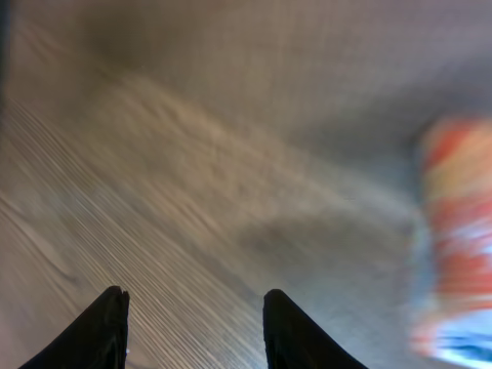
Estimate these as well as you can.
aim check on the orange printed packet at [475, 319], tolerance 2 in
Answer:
No.
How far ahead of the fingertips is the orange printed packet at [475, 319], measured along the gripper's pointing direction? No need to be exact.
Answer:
Approximately 2 cm.
